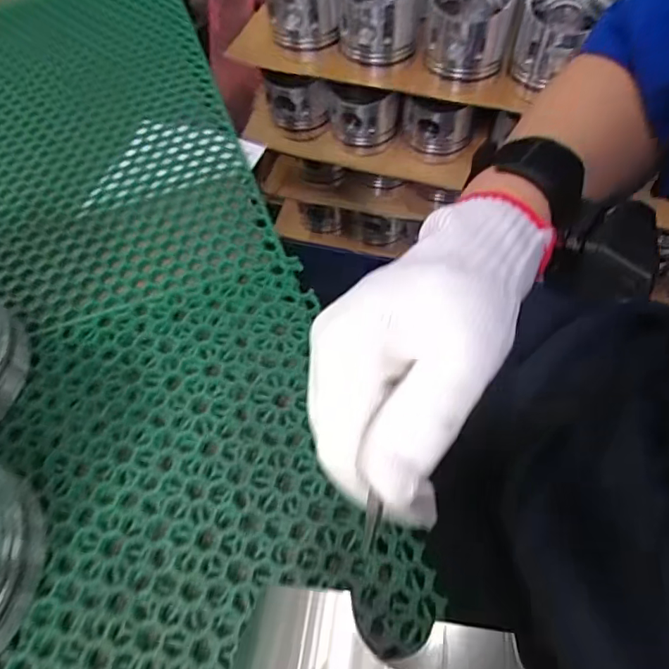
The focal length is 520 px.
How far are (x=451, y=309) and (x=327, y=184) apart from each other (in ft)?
2.412

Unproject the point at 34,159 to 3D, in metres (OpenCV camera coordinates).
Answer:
(-0.220, -0.129, 0.382)

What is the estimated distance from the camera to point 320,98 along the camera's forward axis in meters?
0.708

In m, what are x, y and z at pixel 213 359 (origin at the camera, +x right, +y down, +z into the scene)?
(-0.066, 0.013, 0.289)

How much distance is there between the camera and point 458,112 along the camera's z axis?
26.52 inches

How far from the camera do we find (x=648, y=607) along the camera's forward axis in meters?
0.303

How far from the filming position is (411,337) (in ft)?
0.599

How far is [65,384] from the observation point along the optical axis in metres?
0.285

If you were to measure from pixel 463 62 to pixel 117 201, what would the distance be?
0.465 meters

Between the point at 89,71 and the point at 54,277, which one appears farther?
the point at 89,71

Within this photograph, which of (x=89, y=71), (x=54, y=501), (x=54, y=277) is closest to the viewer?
(x=54, y=501)

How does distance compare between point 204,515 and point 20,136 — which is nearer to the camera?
point 204,515

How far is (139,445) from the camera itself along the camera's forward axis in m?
0.267

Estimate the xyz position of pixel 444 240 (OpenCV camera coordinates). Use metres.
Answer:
(0.044, -0.037, 0.205)

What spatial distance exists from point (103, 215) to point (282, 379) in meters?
0.177

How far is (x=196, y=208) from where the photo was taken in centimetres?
34.5

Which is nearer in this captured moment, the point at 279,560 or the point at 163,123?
the point at 279,560

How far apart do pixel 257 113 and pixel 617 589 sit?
0.768 meters

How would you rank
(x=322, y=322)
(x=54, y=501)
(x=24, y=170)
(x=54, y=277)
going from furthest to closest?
1. (x=24, y=170)
2. (x=54, y=277)
3. (x=54, y=501)
4. (x=322, y=322)

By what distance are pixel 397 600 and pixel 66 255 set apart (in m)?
0.276

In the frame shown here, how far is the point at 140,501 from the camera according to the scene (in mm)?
253

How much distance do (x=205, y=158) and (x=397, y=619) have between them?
1.018 feet

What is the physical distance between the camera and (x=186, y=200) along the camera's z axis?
35.0 cm
